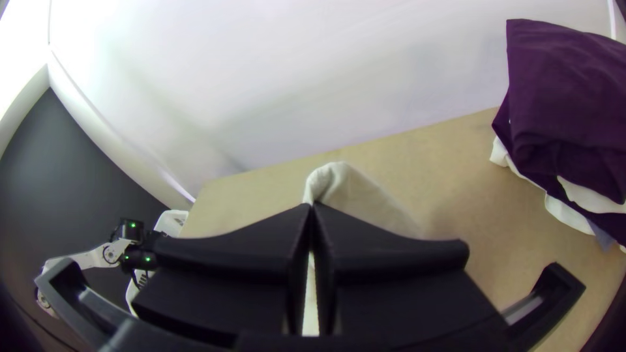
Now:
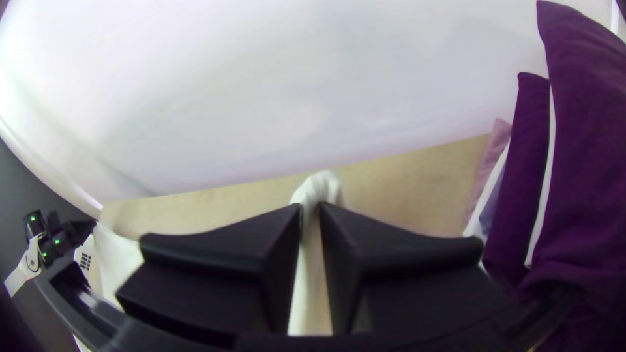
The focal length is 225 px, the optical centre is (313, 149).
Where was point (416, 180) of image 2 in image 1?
[469, 128]
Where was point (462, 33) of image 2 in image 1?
[488, 45]
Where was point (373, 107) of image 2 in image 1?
[442, 95]
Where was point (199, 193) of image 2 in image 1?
[326, 153]
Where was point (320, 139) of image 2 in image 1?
[410, 119]
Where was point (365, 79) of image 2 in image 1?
[436, 77]
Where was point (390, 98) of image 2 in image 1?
[452, 89]
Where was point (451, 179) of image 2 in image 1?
[488, 126]
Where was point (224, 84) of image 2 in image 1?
[353, 79]
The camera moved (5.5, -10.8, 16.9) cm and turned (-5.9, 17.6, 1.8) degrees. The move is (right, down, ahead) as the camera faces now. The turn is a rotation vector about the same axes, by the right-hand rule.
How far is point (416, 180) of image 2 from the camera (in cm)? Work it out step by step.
Same point in image 1: (469, 128)
Lens distortion: too large to triangulate
Depth by eye ≈ 20.4 cm
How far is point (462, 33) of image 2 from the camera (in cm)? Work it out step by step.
Same point in image 1: (488, 45)
Lens distortion: too large to triangulate
Depth by eye ≈ 18.9 cm
